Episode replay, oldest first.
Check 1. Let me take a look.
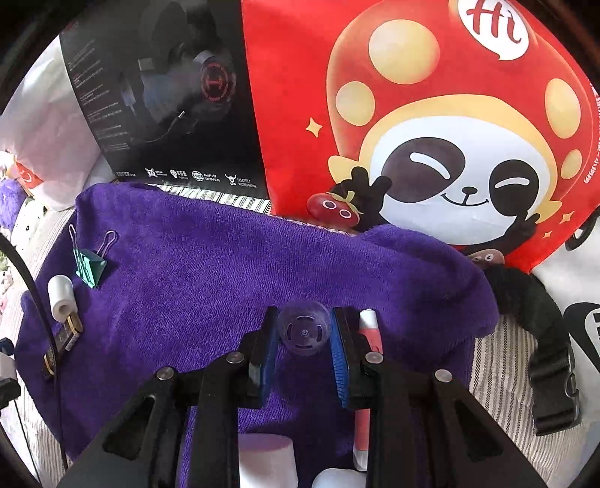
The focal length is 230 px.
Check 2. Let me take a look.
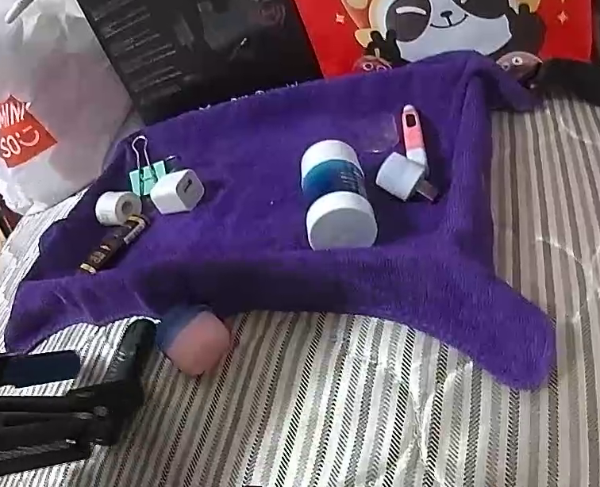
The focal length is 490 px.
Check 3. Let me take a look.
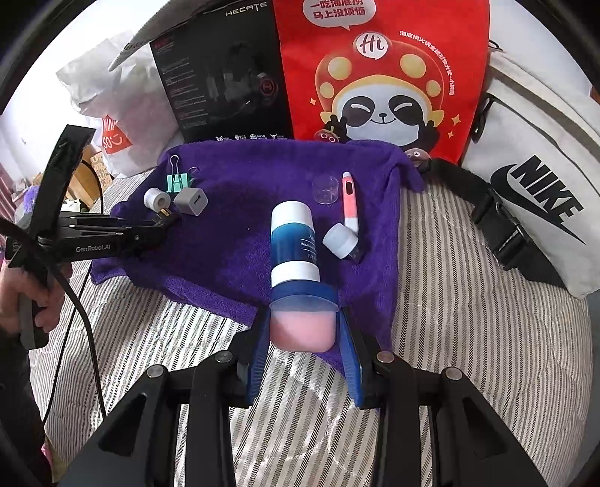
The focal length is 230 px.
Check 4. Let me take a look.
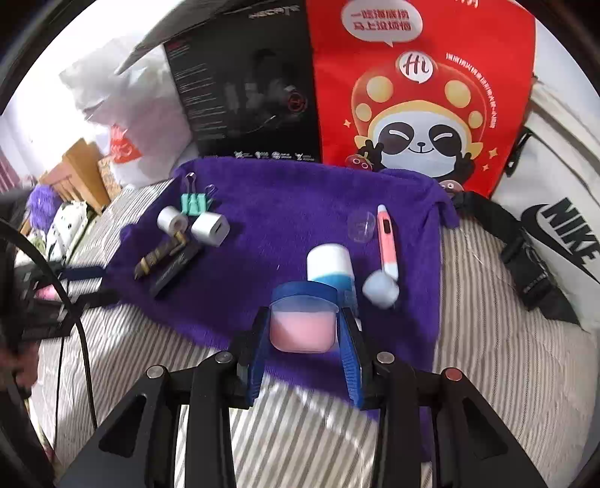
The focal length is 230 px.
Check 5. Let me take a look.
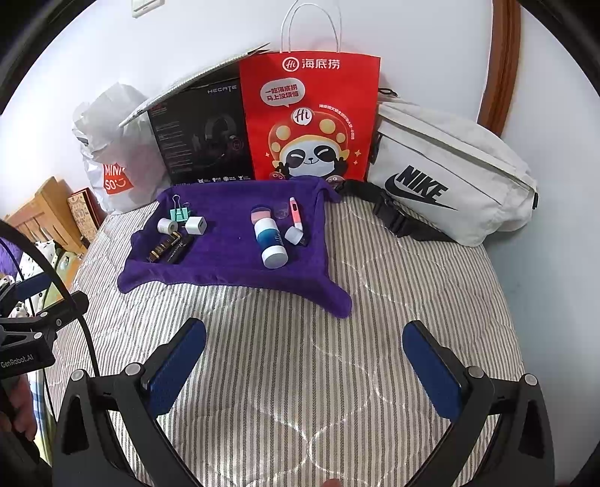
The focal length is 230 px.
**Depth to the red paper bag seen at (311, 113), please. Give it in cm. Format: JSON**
{"answer_cm": 34.1}

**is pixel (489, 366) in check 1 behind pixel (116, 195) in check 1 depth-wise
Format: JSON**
{"answer": false}

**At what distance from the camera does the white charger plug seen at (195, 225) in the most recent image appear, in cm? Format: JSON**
{"answer_cm": 36.5}

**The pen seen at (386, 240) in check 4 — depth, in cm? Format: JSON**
{"answer_cm": 19.8}

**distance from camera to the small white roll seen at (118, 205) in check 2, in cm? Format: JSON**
{"answer_cm": 38.6}

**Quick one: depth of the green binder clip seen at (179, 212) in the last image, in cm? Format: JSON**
{"answer_cm": 40.1}

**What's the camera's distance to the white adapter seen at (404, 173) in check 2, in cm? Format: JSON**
{"answer_cm": 27.1}

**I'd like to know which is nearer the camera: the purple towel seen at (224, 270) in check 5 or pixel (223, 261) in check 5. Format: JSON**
{"answer": "purple towel seen at (224, 270) in check 5"}

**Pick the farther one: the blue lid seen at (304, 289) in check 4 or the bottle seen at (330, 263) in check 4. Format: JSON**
{"answer": "bottle"}

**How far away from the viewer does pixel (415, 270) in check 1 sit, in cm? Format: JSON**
{"answer_cm": 10.6}

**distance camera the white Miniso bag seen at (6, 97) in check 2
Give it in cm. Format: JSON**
{"answer_cm": 41.9}

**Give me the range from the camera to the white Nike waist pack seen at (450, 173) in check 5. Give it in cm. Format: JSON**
{"answer_cm": 30.5}

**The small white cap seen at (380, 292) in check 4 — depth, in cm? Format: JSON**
{"answer_cm": 16.7}

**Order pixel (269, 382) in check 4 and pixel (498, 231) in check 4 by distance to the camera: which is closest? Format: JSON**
{"answer": "pixel (269, 382) in check 4"}

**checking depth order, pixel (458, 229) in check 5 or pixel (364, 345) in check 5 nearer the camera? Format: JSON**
{"answer": "pixel (364, 345) in check 5"}

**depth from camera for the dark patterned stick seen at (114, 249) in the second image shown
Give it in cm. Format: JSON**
{"answer_cm": 36.4}

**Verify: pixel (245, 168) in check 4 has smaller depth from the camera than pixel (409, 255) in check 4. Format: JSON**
{"answer": false}

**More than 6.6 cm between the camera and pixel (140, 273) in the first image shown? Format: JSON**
{"answer": true}

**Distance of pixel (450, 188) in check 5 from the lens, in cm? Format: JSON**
{"answer_cm": 31.6}

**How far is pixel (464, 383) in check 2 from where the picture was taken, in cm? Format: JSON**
{"answer_cm": 18.7}

